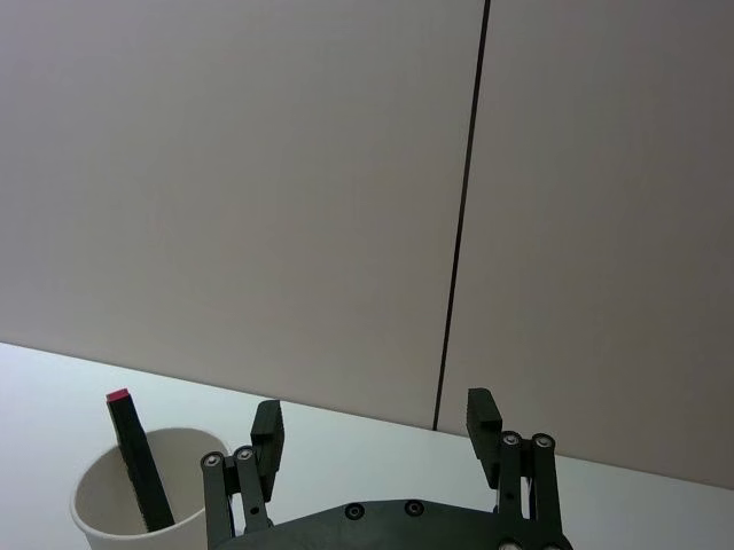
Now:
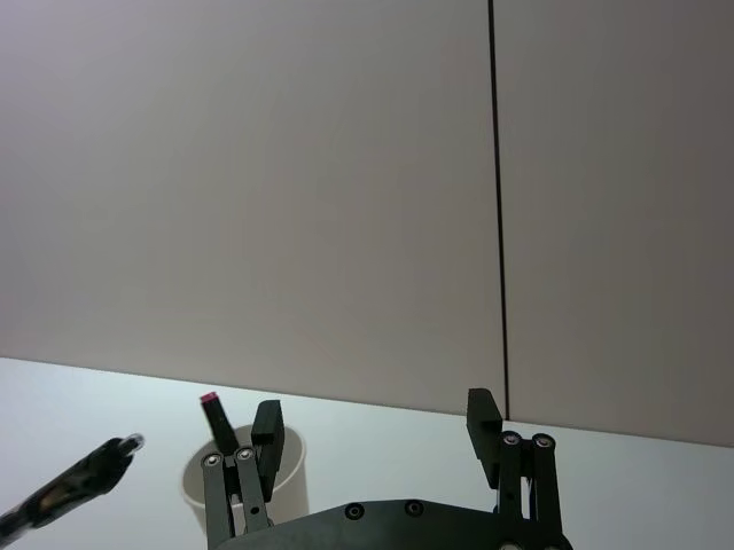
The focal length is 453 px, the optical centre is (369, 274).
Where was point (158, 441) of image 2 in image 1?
[58, 445]
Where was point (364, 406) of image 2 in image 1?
[293, 407]
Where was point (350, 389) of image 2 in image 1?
[279, 389]
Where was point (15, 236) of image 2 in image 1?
out of view
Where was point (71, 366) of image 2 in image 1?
out of view
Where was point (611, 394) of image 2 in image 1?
[540, 407]
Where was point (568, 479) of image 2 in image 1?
hidden
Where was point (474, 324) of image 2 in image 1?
[415, 331]
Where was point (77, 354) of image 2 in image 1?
out of view
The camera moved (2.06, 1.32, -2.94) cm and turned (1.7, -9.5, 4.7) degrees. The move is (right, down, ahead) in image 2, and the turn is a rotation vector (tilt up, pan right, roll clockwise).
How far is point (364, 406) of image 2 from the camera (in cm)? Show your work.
Match in image 1: (293, 407)
Lens distortion: small
With the camera's turn undone = (293, 407) rotated by (-1.7, 9.5, -4.7) degrees = (380, 423)
Parallax in y = 423 - 406 = 17 px
Pixels from centre = 423 - 274 = 149 px
Depth = (focal length * move down - pixels from centre * move ahead) / parallax = (453 * 1.32 - 149 * (-2.94)) / 17 = (597.96 - (-438.06)) / 17 = 1036.02 / 17 = 60.9 cm
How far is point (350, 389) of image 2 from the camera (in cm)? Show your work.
Match in image 1: (279, 389)
Lens distortion: small
With the camera's turn undone = (279, 389) rotated by (-1.7, 9.5, -4.7) degrees = (365, 405)
Parallax in y = 405 - 389 = 16 px
Pixels from centre = 405 - 274 = 131 px
Depth = (focal length * move down - pixels from centre * move ahead) / parallax = (453 * 1.32 - 131 * (-2.94)) / 16 = (597.96 - (-385.14)) / 16 = 983.1 / 16 = 61.4 cm
